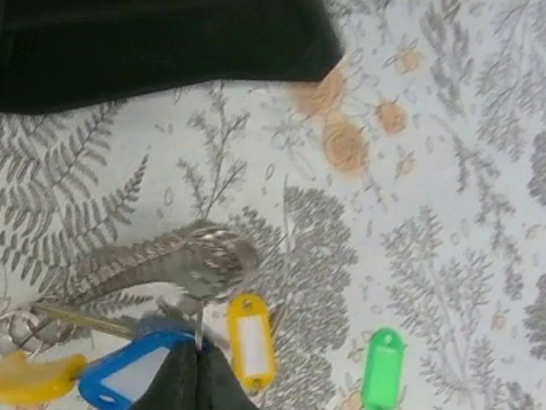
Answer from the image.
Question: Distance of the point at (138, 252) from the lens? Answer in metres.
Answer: Estimated at 0.293 m.

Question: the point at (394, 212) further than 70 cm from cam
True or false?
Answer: false

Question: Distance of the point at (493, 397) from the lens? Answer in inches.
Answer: I'd say 15.4 in.

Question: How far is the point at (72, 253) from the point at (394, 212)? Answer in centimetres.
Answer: My estimate is 18.6 cm.

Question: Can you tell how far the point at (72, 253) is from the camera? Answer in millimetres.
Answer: 278 mm.

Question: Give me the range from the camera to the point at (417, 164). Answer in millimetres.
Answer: That's 385 mm.

